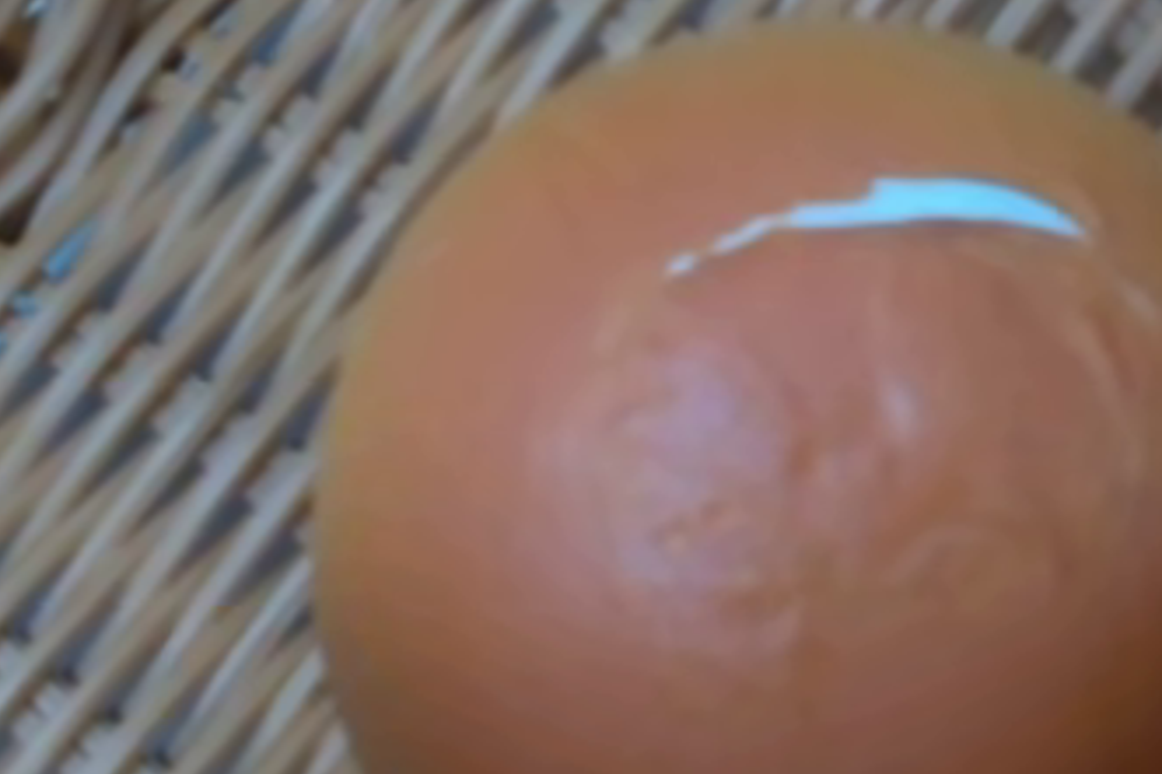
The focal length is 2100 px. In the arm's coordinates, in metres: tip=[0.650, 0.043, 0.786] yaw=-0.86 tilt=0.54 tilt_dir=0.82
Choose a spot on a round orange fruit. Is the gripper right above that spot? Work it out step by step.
Round orange fruit: at (838, 488)
Going straight down, the gripper lands at: (687, 657)
Offset right in the image ≈ 0.008 m
Offset up in the image ≈ 0.009 m
Image right, in the arm's axes = (cos(yaw), sin(yaw)) = (cos(-0.86), sin(-0.86)) = (0.652, -0.758)
Image up, in the arm's axes = (-sin(yaw), cos(yaw)) = (0.758, 0.652)
Move = offset right * image right + offset up * image up = 0.008 * (0.652, -0.758) + 0.009 * (0.758, 0.652) = (0.012, 0.000) m
Target = tip + move = (0.650, 0.043) + (0.012, 0.000) = (0.662, 0.043) m
Distance to move = sqrt(0.012^2 + 0.000^2) = 0.012 m
Lined up (within 0.02 m)? 0.012 < 0.02, so yes
